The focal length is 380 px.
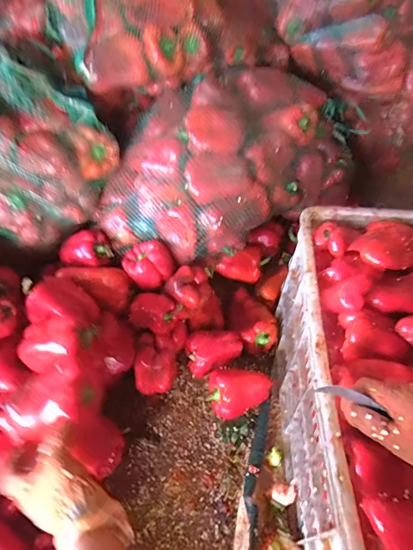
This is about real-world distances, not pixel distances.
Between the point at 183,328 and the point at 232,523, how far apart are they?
0.323 meters

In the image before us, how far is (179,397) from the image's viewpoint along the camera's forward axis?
70.9cm

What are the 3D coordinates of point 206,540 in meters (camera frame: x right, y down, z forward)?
(0.000, 0.400, 0.578)

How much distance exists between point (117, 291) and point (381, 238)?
1.436 ft

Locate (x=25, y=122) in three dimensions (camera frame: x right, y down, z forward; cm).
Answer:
(-31.5, -26.4, 66.8)

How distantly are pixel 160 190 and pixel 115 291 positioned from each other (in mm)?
198

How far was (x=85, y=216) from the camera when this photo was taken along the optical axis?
0.709m

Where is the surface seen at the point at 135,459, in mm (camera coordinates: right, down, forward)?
(-118, 309, 642)

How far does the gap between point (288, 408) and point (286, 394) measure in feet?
0.079

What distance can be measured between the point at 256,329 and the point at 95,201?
1.263 ft

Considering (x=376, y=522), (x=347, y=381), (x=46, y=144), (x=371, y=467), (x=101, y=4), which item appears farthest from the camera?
(x=101, y=4)

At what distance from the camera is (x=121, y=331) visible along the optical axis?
674 millimetres

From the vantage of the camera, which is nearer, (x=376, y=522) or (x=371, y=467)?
(x=376, y=522)

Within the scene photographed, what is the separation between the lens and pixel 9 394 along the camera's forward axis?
555 millimetres

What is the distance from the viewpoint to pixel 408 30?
2.157 ft

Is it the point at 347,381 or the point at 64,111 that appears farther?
the point at 64,111

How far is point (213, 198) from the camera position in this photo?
2.184ft

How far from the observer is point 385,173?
3.115 ft

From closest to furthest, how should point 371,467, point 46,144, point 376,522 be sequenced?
point 376,522 < point 371,467 < point 46,144

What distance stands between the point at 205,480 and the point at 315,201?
54.3 centimetres

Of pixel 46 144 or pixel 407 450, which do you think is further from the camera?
pixel 46 144

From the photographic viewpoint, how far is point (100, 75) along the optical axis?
67.8 cm

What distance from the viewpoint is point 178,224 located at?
0.685m
